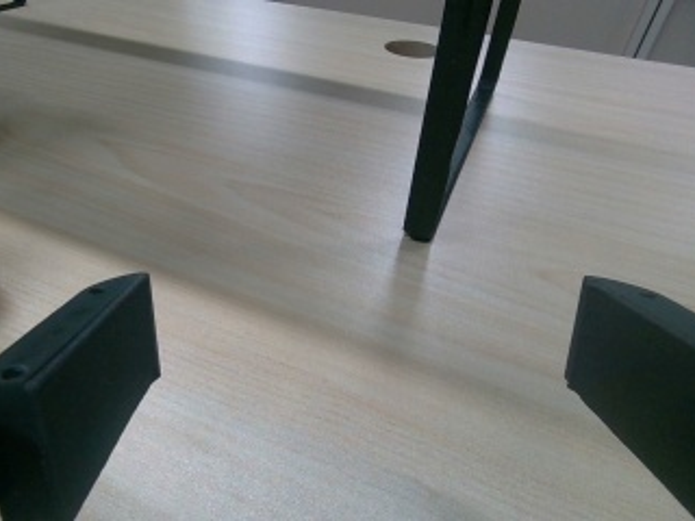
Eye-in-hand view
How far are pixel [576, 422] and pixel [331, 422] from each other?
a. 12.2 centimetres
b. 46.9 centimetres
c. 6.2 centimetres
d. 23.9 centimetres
c.

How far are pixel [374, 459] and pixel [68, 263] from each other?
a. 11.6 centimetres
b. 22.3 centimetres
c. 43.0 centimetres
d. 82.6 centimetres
a.

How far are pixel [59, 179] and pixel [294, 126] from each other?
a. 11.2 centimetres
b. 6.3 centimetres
a.

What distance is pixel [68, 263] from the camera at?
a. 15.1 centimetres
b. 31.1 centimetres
a.

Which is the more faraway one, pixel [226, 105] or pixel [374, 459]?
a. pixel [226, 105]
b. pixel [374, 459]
a.

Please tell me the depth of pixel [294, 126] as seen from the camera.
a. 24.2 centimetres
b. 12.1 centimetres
a.

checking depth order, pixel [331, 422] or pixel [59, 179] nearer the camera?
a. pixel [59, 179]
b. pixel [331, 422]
b.

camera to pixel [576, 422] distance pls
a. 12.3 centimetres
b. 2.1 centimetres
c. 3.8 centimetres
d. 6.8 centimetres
a.

